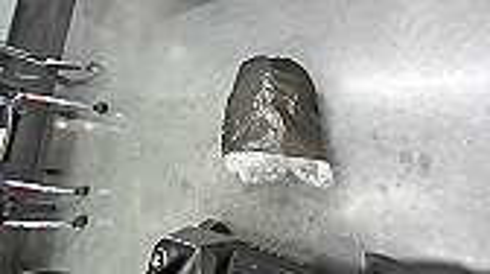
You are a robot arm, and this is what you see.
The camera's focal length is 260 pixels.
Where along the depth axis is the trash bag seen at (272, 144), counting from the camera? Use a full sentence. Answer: The camera sees the trash bag seen at (272, 144) at a depth of 25.6in.
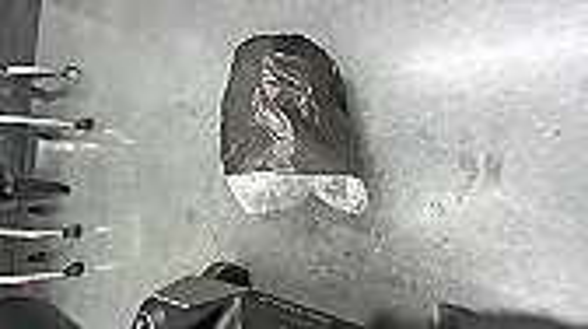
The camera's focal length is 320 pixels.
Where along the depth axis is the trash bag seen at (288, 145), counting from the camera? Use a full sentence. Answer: The camera sees the trash bag seen at (288, 145) at a depth of 21.8in.
